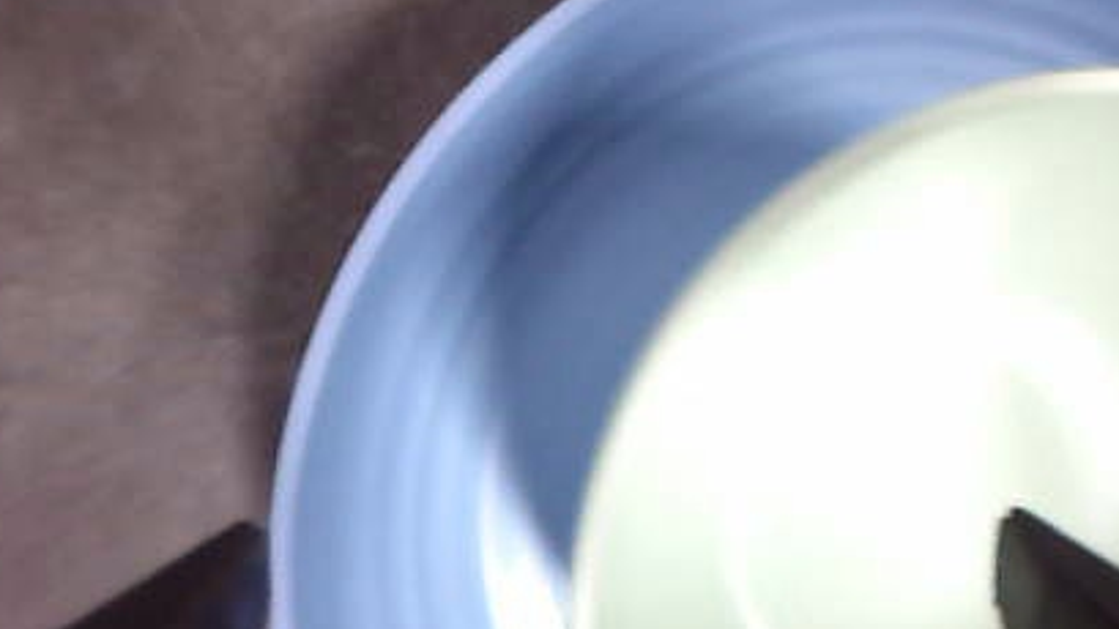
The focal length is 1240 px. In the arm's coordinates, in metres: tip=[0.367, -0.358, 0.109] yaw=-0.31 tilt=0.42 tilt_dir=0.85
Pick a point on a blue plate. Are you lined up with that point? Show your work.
Blue plate: pixel (510, 277)
Where the gripper would land: (609, 507)
Error right in the picture ~ -0.009 m
Error up in the picture ~ 0.028 m
Picture right, in the arm's axes = (cos(yaw), sin(yaw)) = (cos(-0.31), sin(-0.31)) = (0.952, -0.305)
Picture up, in the arm's axes = (-sin(yaw), cos(yaw)) = (0.305, 0.952)
Move = error right * picture right + error up * picture up = -0.009 * (0.952, -0.305) + 0.028 * (0.305, 0.952) = (0.000, 0.029) m
Goal = tip + move = (0.367, -0.358) + (0.000, 0.029) = (0.367, -0.329) m
Distance to move = sqrt(0.000**2 + 0.029**2) = 0.029 m
Lined up (within 0.02 m)? 0.029 >= 0.02, so no
